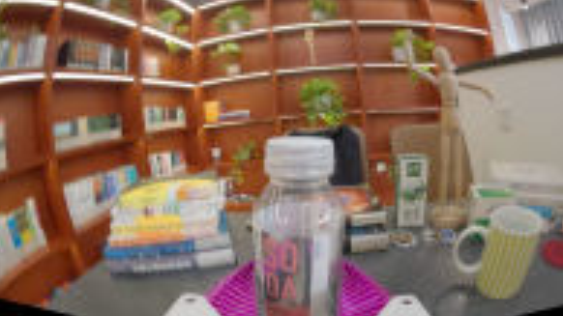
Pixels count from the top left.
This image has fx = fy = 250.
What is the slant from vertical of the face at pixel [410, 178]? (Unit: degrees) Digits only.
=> 5
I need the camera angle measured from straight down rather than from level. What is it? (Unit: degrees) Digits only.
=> 80
